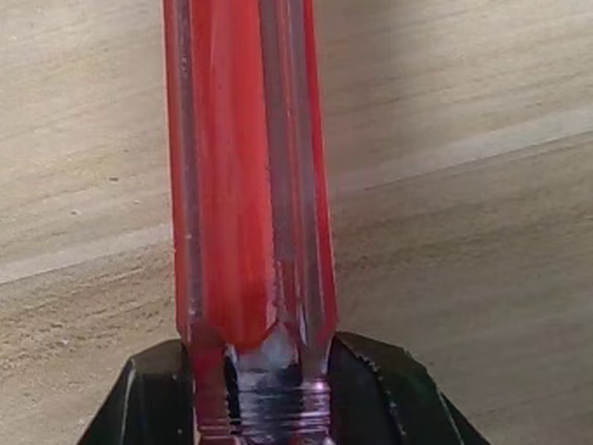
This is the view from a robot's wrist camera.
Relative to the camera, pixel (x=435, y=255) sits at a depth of 11.6 cm.
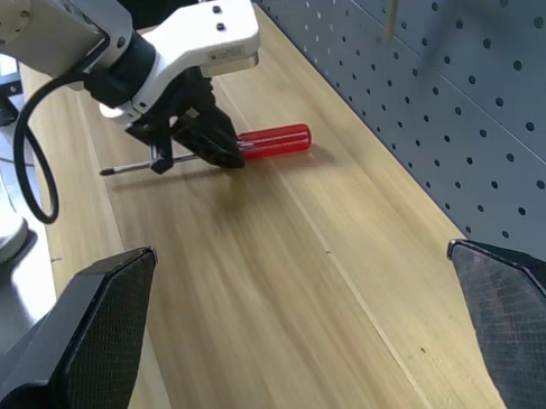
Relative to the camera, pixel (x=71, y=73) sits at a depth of 25.7 cm.
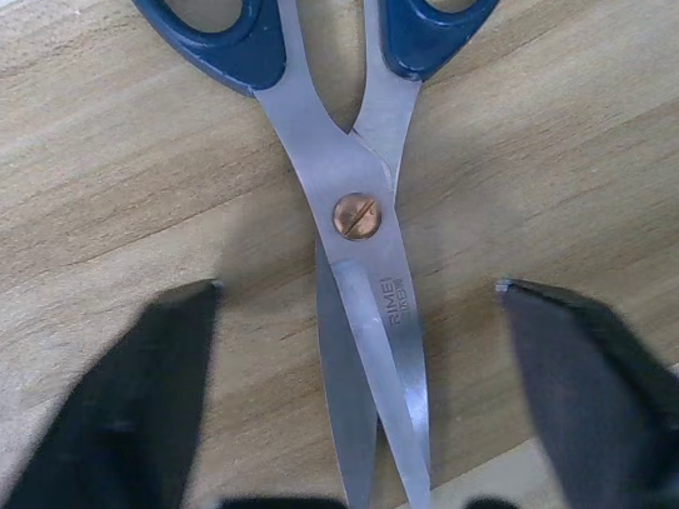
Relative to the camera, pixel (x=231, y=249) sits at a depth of 11.0 cm.
